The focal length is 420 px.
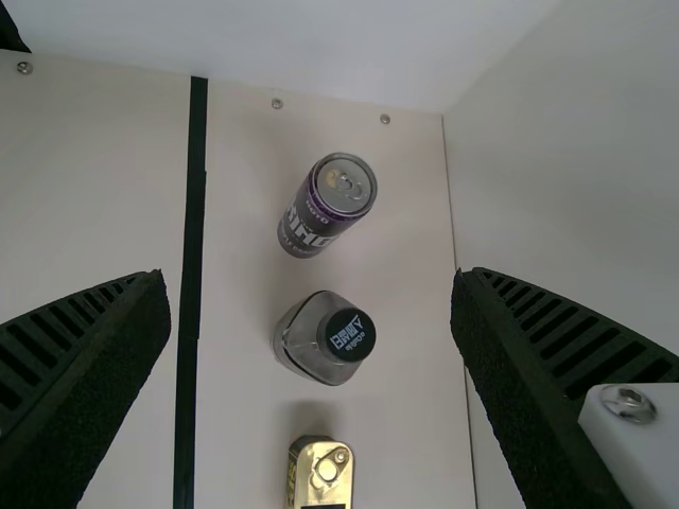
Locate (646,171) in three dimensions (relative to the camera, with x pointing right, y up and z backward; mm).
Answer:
(222, 60, -299)

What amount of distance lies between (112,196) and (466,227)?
1.292ft

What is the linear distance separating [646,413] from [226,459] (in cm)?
41.0

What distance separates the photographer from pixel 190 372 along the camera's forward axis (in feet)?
1.325

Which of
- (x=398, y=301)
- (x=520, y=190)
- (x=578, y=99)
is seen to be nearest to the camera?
(x=578, y=99)

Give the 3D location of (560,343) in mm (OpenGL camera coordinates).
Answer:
(42, -17, -80)

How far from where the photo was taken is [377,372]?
1.516 feet

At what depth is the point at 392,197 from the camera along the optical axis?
1.691 ft

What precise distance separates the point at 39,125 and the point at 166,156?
0.395 ft

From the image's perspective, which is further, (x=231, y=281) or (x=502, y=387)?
(x=231, y=281)

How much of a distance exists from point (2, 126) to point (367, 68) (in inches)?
14.83

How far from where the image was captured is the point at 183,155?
44.7 centimetres

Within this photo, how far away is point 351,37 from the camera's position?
1.402 feet

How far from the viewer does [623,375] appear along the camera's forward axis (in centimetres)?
7.0

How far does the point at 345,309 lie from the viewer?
0.294m

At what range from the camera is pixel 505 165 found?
44.3cm

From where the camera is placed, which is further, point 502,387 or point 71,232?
point 71,232

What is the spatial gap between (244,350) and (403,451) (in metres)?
0.205

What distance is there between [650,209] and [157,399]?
1.443 feet

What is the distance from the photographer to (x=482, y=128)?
483mm

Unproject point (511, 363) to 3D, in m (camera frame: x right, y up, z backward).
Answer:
(0.032, -0.020, -0.078)

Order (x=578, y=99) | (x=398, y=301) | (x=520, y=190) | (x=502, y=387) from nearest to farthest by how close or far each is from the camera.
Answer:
(x=502, y=387) → (x=578, y=99) → (x=520, y=190) → (x=398, y=301)

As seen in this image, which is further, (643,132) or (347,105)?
(347,105)
